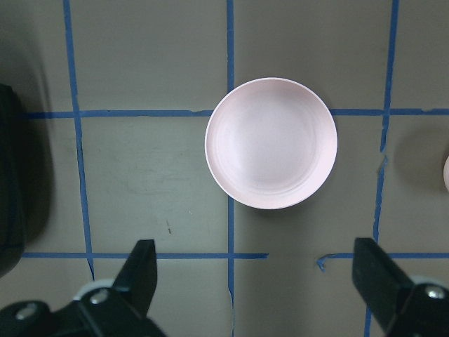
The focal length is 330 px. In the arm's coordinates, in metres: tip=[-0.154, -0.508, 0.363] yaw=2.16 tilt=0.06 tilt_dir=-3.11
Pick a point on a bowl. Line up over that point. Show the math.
Bowl: pixel (270, 140)
Spot straight below the gripper: (235, 156)
Offset right in the picture ≈ 0.054 m
Offset up in the picture ≈ 0.024 m
Picture right, in the arm's axes = (cos(yaw), sin(yaw)) = (cos(2.16), sin(2.16)) = (-0.556, 0.831)
Picture up, in the arm's axes = (-sin(yaw), cos(yaw)) = (-0.831, -0.556)
Move = offset right × picture right + offset up × picture up = 0.054 × (-0.556, 0.831) + 0.024 × (-0.831, -0.556) = (-0.050, 0.032) m
Goal = tip + move = (-0.154, -0.508) + (-0.050, 0.032) = (-0.204, -0.476) m
Distance to move = √((-0.050)² + 0.032²) = 0.059 m
Already lined up (within 0.02 m)? 0.059 ≥ 0.02, so no
